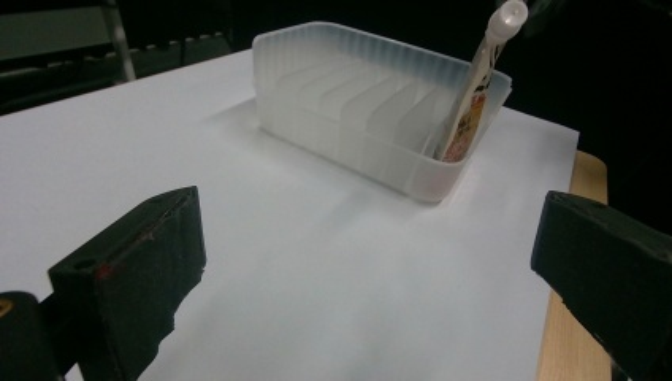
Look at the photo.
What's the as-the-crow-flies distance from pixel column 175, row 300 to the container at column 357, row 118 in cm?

25.1

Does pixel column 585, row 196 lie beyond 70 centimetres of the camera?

No

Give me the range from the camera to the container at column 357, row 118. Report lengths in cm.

30.6

